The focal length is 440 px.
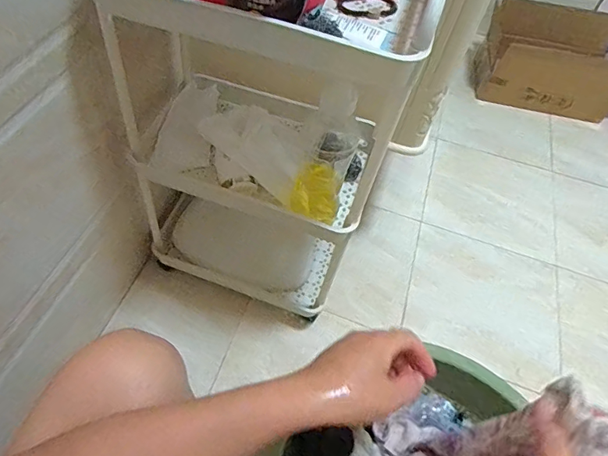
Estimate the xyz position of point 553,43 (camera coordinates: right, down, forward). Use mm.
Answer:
(689, -520, 1267)

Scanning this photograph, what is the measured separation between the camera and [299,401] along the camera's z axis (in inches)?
13.69

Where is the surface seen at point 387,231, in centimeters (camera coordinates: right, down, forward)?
(17.9, 0.3, 100.0)

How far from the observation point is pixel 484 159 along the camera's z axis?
1.181 m

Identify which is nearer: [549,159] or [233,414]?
[233,414]

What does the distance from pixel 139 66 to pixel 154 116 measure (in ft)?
0.324

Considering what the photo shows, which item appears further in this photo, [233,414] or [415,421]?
[415,421]

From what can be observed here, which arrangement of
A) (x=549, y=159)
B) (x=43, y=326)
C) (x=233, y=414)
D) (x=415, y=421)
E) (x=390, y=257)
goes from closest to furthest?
(x=233, y=414), (x=415, y=421), (x=43, y=326), (x=390, y=257), (x=549, y=159)

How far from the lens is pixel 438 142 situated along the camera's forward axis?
1176 mm

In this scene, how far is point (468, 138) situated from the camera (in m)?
1.209

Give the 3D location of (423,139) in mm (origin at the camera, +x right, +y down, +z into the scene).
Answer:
(199, -153, 757)

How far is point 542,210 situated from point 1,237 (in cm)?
111.7

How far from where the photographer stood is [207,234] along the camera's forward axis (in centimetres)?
85.9

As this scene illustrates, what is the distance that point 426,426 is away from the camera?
537 mm

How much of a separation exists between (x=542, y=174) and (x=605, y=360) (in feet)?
1.531

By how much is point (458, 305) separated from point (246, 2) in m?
0.768

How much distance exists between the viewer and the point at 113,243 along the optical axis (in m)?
0.720

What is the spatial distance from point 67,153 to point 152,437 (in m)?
0.380

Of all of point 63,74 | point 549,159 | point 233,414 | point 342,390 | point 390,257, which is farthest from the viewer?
point 549,159

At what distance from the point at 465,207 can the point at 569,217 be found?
23.8 cm

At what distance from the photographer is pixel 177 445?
305 mm

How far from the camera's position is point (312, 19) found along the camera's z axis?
1.274ft

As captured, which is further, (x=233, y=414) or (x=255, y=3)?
(x=255, y=3)
